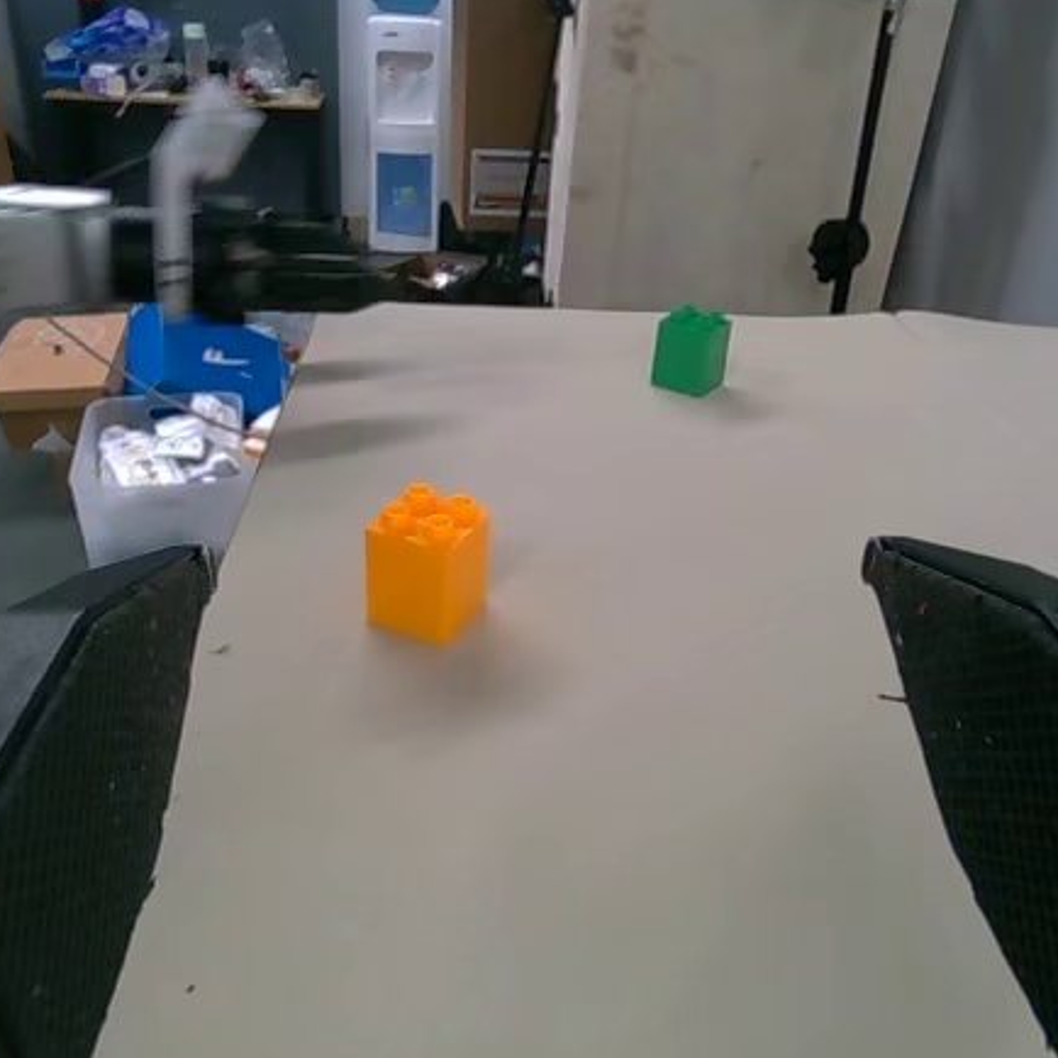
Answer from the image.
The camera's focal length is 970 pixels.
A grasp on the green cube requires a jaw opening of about 4.2cm.
